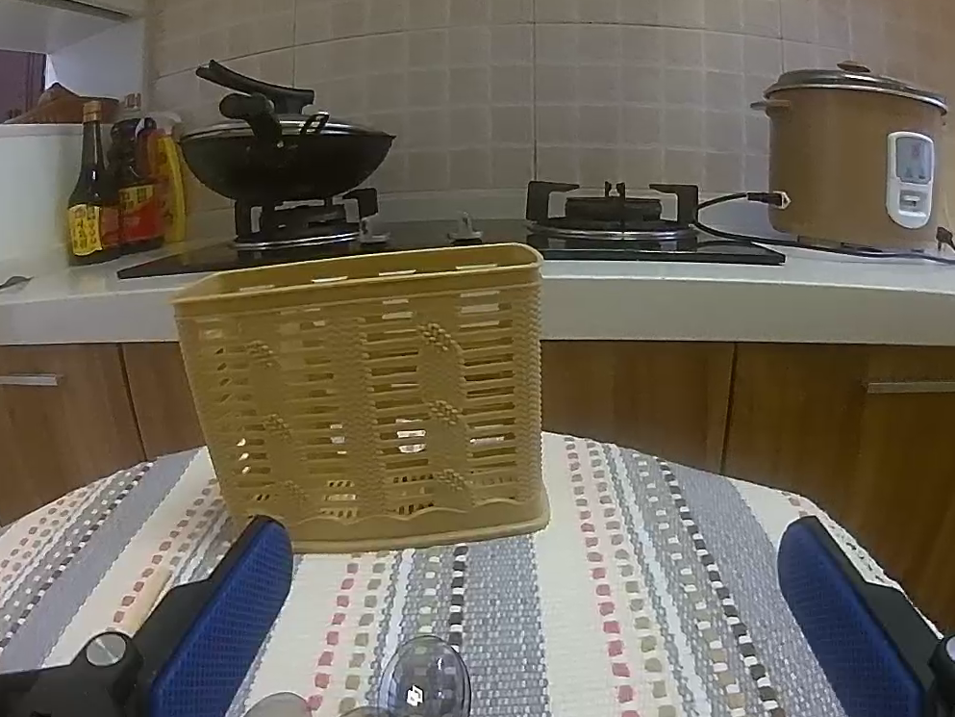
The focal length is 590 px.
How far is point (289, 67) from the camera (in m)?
0.948
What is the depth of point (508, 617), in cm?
25.6
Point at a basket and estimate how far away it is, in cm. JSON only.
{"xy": [364, 395], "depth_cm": 27.5}
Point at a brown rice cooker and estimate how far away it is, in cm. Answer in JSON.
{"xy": [850, 135], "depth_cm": 64.4}
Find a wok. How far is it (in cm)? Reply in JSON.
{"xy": [273, 152], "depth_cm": 61.4}
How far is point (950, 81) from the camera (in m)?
0.906
